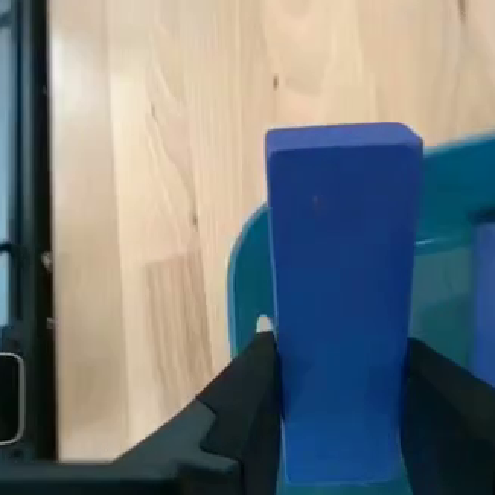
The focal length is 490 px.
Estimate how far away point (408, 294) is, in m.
0.085
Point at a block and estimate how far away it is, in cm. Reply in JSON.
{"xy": [343, 168], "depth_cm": 7.5}
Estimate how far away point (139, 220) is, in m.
0.249
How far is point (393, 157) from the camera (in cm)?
7.4
